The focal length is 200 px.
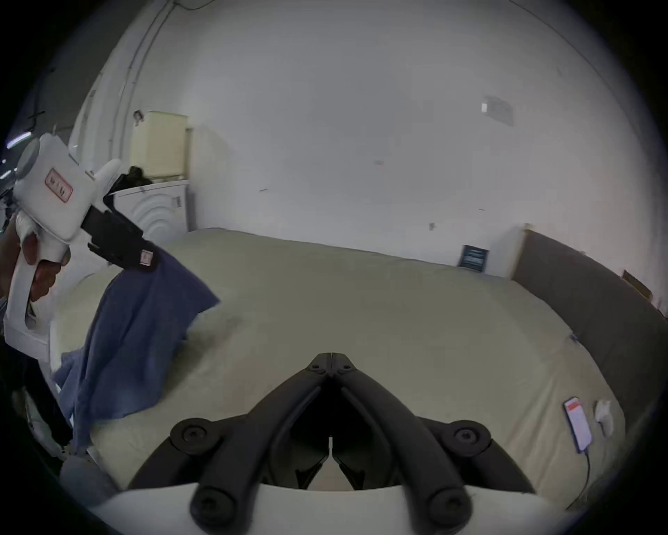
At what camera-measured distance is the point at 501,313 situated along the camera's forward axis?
20.65 inches

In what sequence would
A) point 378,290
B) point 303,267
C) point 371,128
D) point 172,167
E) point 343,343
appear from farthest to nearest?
1. point 172,167
2. point 371,128
3. point 303,267
4. point 378,290
5. point 343,343

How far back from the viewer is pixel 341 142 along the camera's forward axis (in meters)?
0.894

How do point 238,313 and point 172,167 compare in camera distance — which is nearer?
point 238,313

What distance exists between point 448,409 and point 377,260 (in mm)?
720

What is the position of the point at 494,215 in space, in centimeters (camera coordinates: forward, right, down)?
(84.2, 89.3, -29.5)

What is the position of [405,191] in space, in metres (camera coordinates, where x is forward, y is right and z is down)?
(0.920, 0.364, -0.388)

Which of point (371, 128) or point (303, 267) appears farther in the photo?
point (371, 128)

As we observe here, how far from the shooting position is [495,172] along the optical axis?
75.8 centimetres

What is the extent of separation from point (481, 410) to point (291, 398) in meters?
0.393

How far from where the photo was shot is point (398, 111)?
772 millimetres

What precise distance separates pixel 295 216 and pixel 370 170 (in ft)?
1.570

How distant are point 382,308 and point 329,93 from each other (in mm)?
1094

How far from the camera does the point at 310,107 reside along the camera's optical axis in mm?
845

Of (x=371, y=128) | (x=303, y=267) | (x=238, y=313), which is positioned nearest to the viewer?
(x=238, y=313)

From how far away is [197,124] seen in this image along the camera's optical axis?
964mm

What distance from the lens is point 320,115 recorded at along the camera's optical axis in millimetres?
853

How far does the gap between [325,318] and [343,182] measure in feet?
2.481

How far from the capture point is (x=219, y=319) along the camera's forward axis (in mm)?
411

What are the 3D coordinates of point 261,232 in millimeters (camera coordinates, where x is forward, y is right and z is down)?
(1159, -447, -221)

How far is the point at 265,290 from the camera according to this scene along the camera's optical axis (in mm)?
557

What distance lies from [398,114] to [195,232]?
1376 mm
